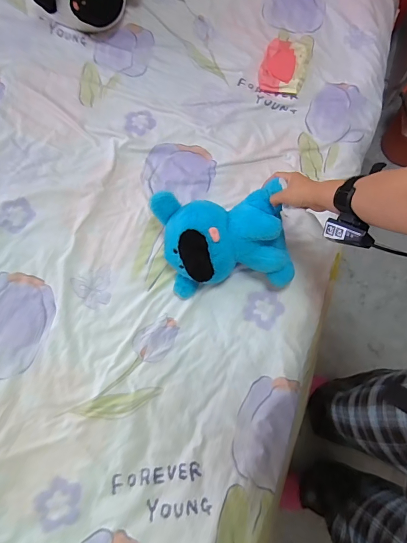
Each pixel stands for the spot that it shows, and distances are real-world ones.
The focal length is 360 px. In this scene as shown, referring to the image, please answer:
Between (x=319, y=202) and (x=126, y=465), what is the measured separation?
59.2cm

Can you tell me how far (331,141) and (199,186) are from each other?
35.7cm

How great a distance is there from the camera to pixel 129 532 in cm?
68.4

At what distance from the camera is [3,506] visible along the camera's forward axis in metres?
0.694

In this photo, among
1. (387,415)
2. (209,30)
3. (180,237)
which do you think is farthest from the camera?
(209,30)

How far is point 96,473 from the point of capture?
2.324ft

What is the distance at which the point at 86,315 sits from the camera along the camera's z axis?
787mm

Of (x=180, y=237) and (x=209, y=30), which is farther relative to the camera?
(x=209, y=30)

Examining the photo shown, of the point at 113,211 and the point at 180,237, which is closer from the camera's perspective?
the point at 180,237

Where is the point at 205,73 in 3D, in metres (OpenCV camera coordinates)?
(0.008, -0.533, 0.915)

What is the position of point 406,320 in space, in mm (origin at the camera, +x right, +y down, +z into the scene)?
(691, 160, 1190)

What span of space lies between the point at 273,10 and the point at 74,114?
64.4 cm

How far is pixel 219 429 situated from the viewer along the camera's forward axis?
2.364 feet

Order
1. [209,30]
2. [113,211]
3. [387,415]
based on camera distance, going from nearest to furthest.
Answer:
1. [387,415]
2. [113,211]
3. [209,30]

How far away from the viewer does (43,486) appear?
70.6cm

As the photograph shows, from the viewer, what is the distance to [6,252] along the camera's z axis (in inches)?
32.75

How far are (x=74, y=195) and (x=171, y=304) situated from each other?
0.343 m

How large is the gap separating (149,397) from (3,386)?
0.284 m

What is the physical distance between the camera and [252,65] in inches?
36.27

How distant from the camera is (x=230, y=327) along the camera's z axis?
0.767 m

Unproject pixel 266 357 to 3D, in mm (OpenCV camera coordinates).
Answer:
(133, 171, 748)

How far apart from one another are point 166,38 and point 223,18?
0.181 m
